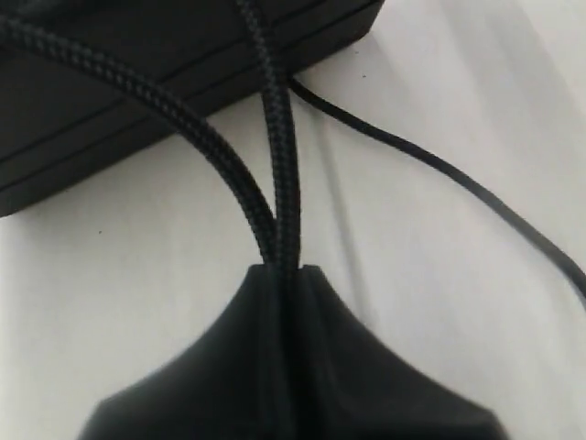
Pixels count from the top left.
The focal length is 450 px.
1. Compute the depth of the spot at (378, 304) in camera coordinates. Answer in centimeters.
I'd estimate 23.7 centimeters.
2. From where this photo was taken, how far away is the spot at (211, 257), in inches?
Roughly 10.4 inches from the viewpoint.
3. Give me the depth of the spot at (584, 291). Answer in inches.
The camera is 8.7 inches from the spot at (584, 291).
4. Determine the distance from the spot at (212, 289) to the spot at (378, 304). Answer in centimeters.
That's roughly 9.2 centimeters.
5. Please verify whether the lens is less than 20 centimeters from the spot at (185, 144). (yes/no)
No.
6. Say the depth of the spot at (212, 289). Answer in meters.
Close to 0.256 meters.
